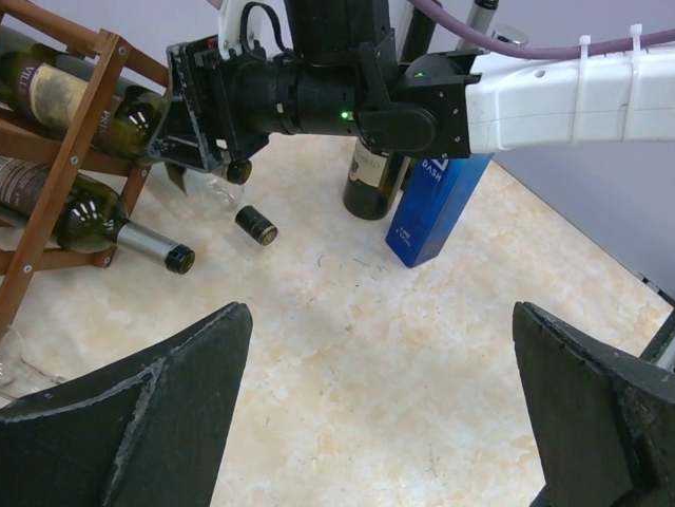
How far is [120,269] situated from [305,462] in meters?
0.296

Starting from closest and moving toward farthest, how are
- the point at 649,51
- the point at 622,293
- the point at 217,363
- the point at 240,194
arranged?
the point at 217,363 → the point at 649,51 → the point at 240,194 → the point at 622,293

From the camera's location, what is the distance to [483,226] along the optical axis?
2.285ft

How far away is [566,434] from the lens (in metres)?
0.101

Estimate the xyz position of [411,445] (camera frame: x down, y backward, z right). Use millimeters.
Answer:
(197, -464, 77)

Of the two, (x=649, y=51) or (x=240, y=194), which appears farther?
(x=240, y=194)

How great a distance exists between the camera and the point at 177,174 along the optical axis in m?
0.574

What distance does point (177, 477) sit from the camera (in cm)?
9.9

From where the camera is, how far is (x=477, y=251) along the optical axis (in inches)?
25.87

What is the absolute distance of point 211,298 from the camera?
53.4 centimetres

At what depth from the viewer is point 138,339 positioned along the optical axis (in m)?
0.489

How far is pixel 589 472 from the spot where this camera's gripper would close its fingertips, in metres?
0.075

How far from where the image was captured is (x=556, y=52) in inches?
11.13

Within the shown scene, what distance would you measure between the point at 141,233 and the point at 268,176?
0.253 meters

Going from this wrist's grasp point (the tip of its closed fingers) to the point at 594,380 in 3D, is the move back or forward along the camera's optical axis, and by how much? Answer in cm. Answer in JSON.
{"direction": "back", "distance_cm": 6.1}

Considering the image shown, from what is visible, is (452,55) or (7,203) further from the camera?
(7,203)

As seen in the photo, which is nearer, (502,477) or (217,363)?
(217,363)

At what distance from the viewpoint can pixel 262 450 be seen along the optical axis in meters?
0.439

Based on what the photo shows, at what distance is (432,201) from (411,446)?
0.887 feet

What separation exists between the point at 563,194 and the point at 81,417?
887mm

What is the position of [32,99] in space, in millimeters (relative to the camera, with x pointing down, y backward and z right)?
(-145, -453, -286)

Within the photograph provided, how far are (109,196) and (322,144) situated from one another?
0.363 m

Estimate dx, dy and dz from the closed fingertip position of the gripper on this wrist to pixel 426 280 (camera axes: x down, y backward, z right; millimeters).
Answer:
(17, -458, 107)

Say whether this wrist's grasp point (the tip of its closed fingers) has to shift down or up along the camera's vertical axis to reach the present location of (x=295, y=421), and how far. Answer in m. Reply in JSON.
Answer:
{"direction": "down", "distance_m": 0.149}

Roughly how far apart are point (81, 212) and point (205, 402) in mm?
408

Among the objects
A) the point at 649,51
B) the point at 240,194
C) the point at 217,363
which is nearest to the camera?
the point at 217,363

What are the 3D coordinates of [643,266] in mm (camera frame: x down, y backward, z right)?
(23, -747, 537)
